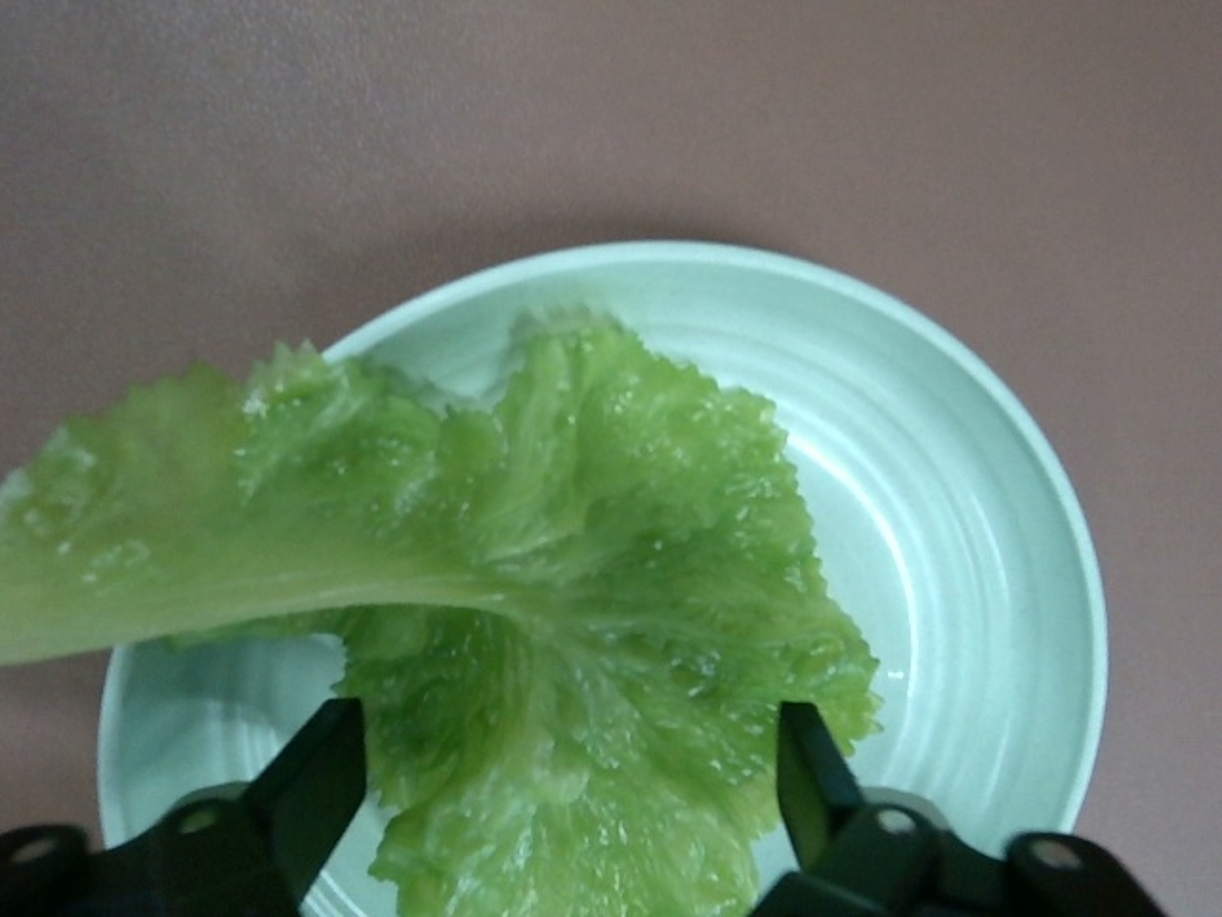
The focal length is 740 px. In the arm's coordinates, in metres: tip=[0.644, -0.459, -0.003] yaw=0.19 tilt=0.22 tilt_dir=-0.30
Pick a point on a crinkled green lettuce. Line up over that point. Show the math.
Crinkled green lettuce: pixel (566, 577)
Going straight down, the gripper lands at: (570, 746)
Gap right in the image: about -0.002 m
Gap up in the image: about 0.048 m
Image right, in the arm's axes = (cos(yaw), sin(yaw)) = (cos(0.19), sin(0.19)) = (0.982, 0.189)
Image up, in the arm's axes = (-sin(yaw), cos(yaw)) = (-0.189, 0.982)
Move = gap right * image right + gap up * image up = -0.002 * (0.982, 0.189) + 0.048 * (-0.189, 0.982) = (-0.011, 0.047) m
New position = tip + move = (0.644, -0.459) + (-0.011, 0.047) = (0.633, -0.412) m
Length of the move = sqrt((-0.011)^2 + 0.047^2) = 0.048 m
Lined up already (within 0.02 m)? 0.048 >= 0.02, so no
